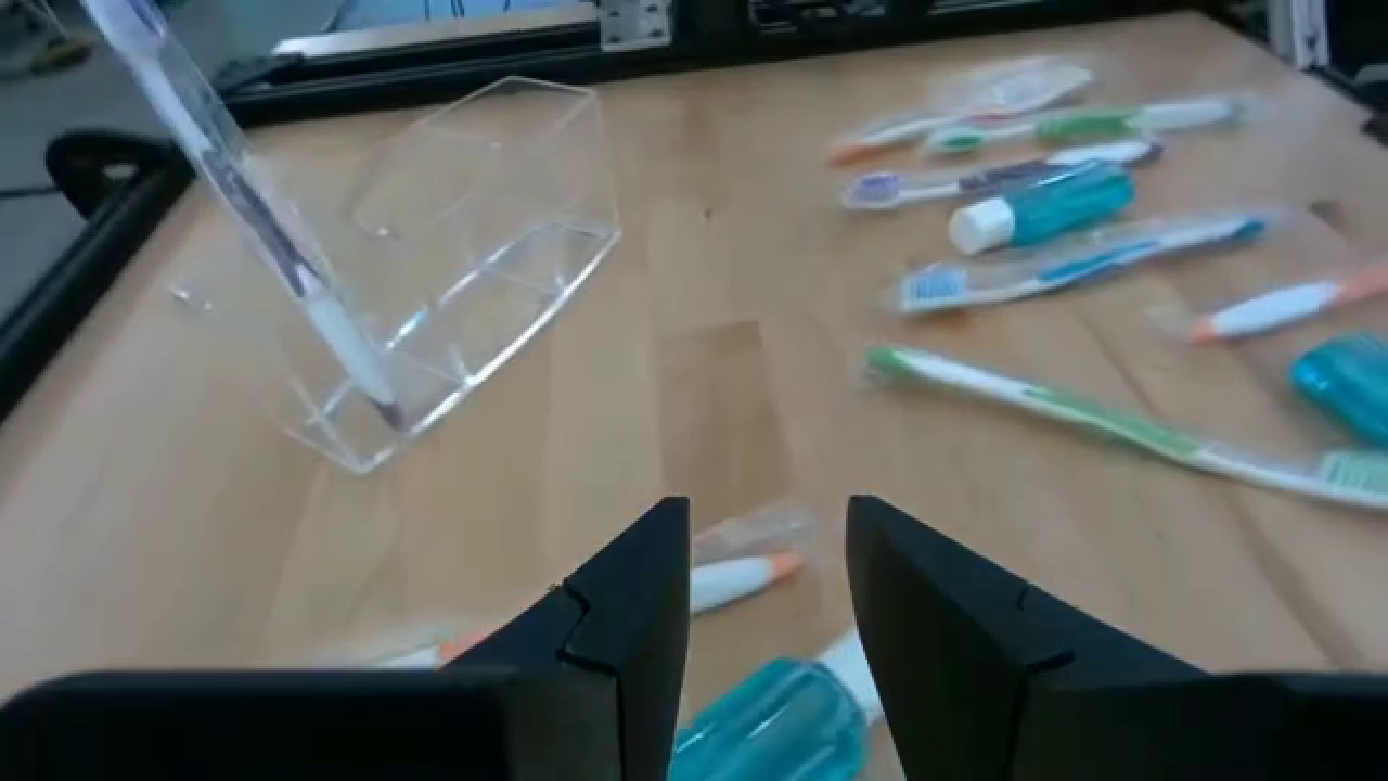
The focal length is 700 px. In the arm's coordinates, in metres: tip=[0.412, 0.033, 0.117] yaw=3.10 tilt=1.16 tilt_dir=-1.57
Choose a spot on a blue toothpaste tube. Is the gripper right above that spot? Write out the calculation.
Blue toothpaste tube: pixel (770, 717)
Going straight down, the gripper lands at: (779, 756)
Gap right in the image ~ -0.001 m
Gap up in the image ~ 0.009 m
Image right, in the arm's axes = (cos(yaw), sin(yaw)) = (cos(3.10), sin(3.10)) = (-0.999, 0.042)
Image up, in the arm's axes = (-sin(yaw), cos(yaw)) = (-0.042, -0.999)
Move = gap right * image right + gap up * image up = -0.001 * (-0.999, 0.042) + 0.009 * (-0.042, -0.999) = (0.001, -0.009) m
Target = tip + move = (0.412, 0.033) + (0.001, -0.009) = (0.413, 0.024) m
Distance to move = sqrt(0.001**2 + (-0.009)**2) = 0.009 m
Lined up (within 0.02 m)? 0.009 < 0.02, so yes
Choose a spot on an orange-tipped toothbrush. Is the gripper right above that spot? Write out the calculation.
Orange-tipped toothbrush: pixel (727, 580)
Going straight down, the gripper lands at: (779, 756)
Gap right in the image ~ -0.012 m
Gap up in the image ~ 0.059 m
Image right, in the arm's axes = (cos(yaw), sin(yaw)) = (cos(3.10), sin(3.10)) = (-0.999, 0.042)
Image up, in the arm's axes = (-sin(yaw), cos(yaw)) = (-0.042, -0.999)
Move = gap right * image right + gap up * image up = -0.012 * (-0.999, 0.042) + 0.059 * (-0.042, -0.999) = (0.010, -0.059) m
Target = tip + move = (0.412, 0.033) + (0.010, -0.059) = (0.422, -0.026) m
Distance to move = sqrt(0.010**2 + (-0.059)**2) = 0.060 m
Lined up (within 0.02 m)? 0.060 >= 0.02, so no
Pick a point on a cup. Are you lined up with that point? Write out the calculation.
Cup: pixel (437, 261)
Going straight down, the gripper lands at: (779, 756)
Gap right in the image ~ -0.162 m
Gap up in the image ~ 0.254 m
Image right, in the arm's axes = (cos(yaw), sin(yaw)) = (cos(3.10), sin(3.10)) = (-0.999, 0.042)
Image up, in the arm's axes = (-sin(yaw), cos(yaw)) = (-0.042, -0.999)
Move = gap right * image right + gap up * image up = -0.162 * (-0.999, 0.042) + 0.254 * (-0.042, -0.999) = (0.151, -0.261) m
Target = tip + move = (0.412, 0.033) + (0.151, -0.261) = (0.563, -0.228) m
Distance to move = sqrt(0.151**2 + (-0.261)**2) = 0.302 m
Lined up (within 0.02 m)? 0.302 >= 0.02, so no
